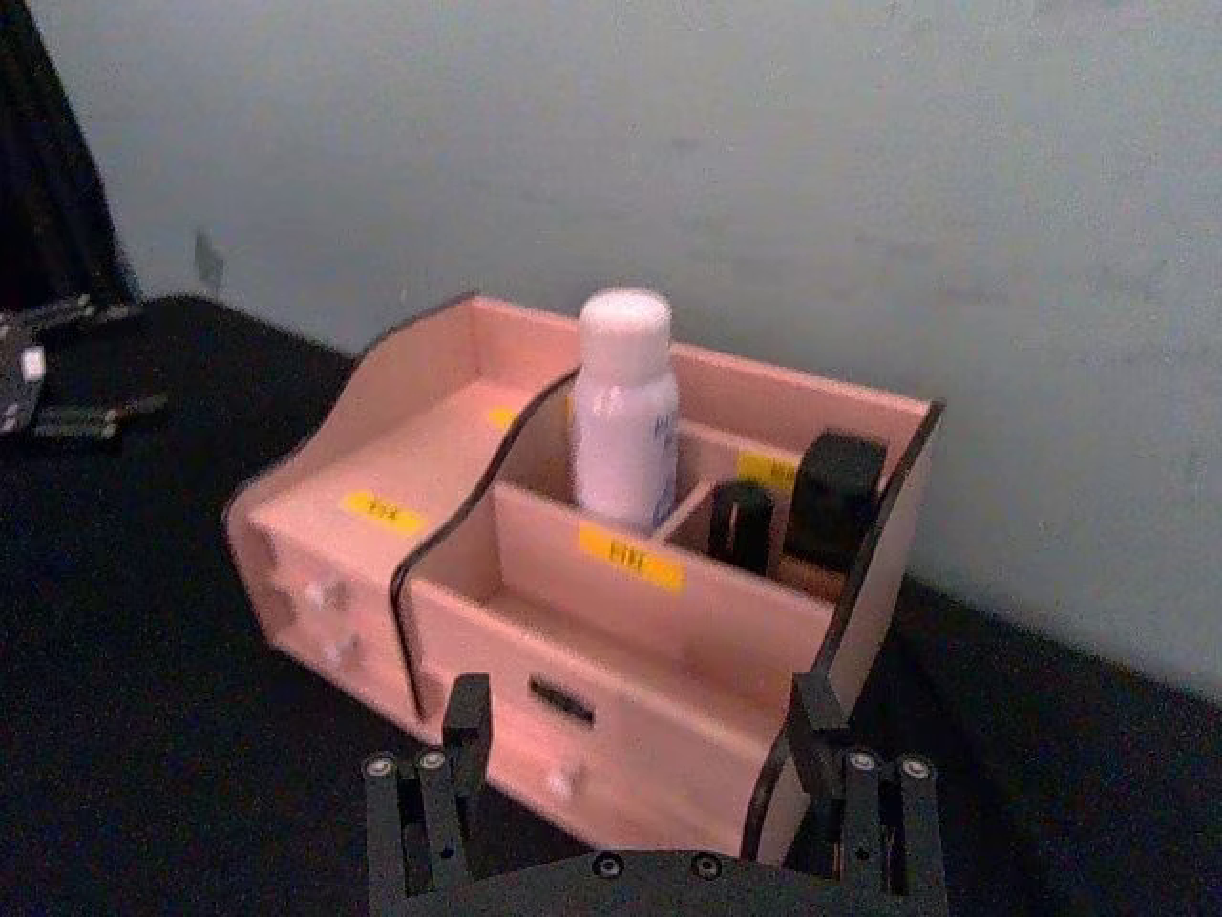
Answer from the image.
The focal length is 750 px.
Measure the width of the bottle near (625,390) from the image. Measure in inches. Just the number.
1.6
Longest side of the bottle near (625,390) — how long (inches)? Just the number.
3.9
